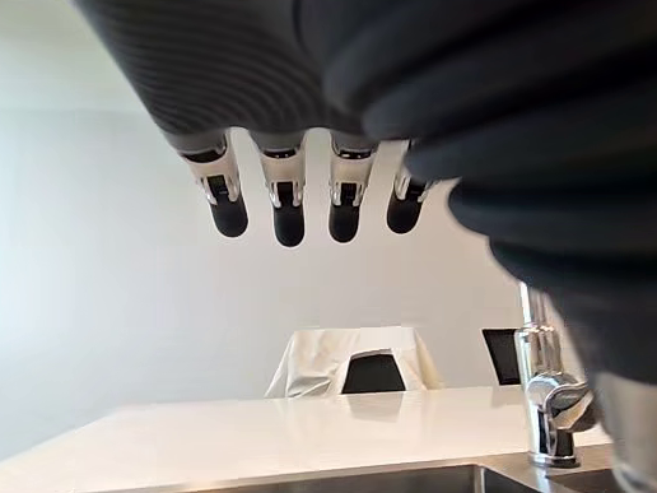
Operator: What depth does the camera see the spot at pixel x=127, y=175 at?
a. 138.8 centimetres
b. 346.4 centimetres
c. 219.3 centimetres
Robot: a
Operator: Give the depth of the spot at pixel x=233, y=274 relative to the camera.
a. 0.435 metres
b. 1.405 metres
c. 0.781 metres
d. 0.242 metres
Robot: b
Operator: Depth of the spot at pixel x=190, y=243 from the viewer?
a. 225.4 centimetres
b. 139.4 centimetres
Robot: b
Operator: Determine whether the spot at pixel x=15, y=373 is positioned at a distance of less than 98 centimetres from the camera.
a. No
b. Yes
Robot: a
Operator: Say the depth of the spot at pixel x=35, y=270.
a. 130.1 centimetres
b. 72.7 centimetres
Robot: a
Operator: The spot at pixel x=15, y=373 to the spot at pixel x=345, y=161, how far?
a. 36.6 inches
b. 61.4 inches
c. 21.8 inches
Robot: b
